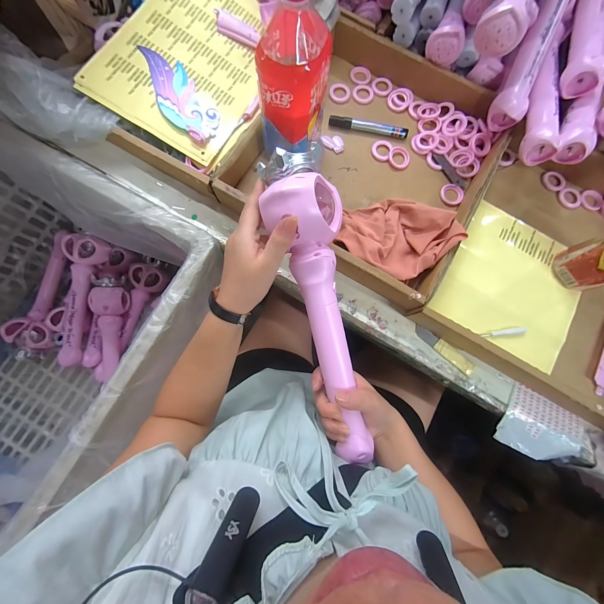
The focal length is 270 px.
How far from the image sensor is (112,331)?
70.6 cm

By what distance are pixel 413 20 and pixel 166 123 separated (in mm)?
418

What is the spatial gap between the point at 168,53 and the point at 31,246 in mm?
660

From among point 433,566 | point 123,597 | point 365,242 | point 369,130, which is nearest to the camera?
point 123,597

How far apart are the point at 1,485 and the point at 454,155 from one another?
125.0 cm

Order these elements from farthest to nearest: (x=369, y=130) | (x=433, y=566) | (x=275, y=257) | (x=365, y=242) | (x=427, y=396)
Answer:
(x=427, y=396) → (x=369, y=130) → (x=365, y=242) → (x=275, y=257) → (x=433, y=566)

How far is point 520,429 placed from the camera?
392 millimetres

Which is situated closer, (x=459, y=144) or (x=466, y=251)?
(x=466, y=251)

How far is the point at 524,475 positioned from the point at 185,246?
98.5cm

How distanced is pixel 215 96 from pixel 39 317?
732 millimetres

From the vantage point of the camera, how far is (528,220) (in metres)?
0.45

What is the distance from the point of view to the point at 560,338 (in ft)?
1.33

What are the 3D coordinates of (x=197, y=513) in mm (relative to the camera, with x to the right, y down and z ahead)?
(-74, 150, 190)

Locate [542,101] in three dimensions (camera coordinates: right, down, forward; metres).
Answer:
(0.353, -0.294, 0.393)

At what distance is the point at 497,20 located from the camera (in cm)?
31.6

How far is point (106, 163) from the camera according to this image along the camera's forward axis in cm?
44.8

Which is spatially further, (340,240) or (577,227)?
(577,227)

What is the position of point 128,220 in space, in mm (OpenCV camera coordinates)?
(-268, -126, 414)

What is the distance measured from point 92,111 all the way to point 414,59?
19.86 inches

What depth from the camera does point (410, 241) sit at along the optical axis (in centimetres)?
41.9

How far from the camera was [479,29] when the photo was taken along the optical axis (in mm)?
332

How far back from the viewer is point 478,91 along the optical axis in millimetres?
427

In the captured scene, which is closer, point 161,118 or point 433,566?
point 433,566
